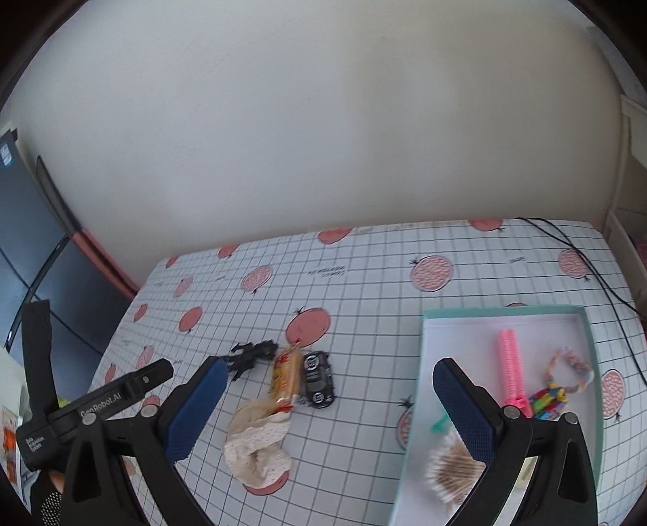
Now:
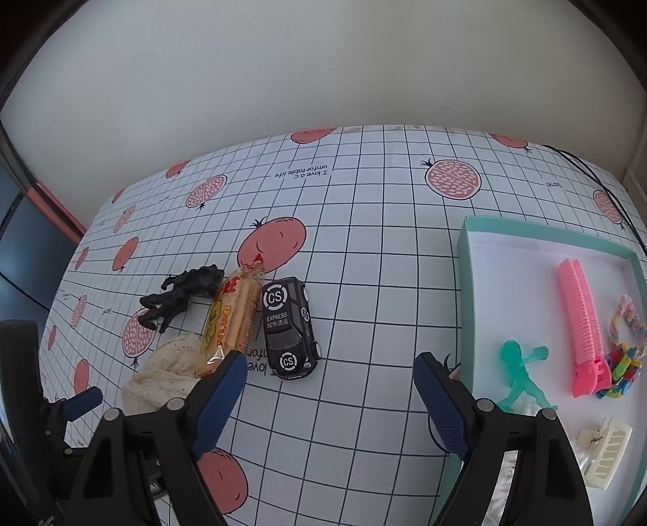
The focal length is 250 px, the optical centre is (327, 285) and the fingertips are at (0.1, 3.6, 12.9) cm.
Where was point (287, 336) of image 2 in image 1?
[317, 384]
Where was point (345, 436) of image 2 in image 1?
[349, 440]
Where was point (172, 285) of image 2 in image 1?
[241, 351]
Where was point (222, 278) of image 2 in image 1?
[276, 349]
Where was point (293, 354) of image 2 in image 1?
[321, 393]
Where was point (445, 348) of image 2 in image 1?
[408, 391]
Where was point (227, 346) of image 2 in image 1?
[287, 392]
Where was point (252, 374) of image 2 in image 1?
[296, 406]
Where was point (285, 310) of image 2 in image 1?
[317, 370]
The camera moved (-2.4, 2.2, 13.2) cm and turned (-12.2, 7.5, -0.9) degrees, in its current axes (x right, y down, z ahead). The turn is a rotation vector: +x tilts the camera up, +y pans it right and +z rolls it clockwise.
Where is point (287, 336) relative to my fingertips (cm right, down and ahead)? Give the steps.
Match in image 1: (317, 384)
Lens distortion: small
With the camera's turn undone = (317, 384) rotated by (12.2, -7.5, 0.9) degrees = (284, 327)
Shift in y = 327 - 336 = -9 px, too small to triangulate
Estimated depth ≈ 15.4 cm
Right of the camera ≈ -2.6 cm
Down from the camera ≈ 3.3 cm
From the fingertips = (right, down, depth) - fingertips = (-2.6, 3.3, 15.4) - (0.1, 3.6, 12.9) = (-2.7, -0.3, 2.5) cm
If I closed now, would that point be between the fingertips? no
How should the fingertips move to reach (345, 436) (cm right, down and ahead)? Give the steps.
Match in image 1: (349, 440)
Lens distortion: too large to triangulate
Estimated depth ≈ 13.8 cm
Right of the camera ≈ 1.1 cm
Down from the camera ≈ 9.7 cm
From the fingertips = (right, down, depth) - fingertips = (1.1, 9.7, 13.8) - (0.1, 3.6, 12.9) = (1.0, 6.1, 0.9) cm
If I closed now, would that point be between the fingertips? no
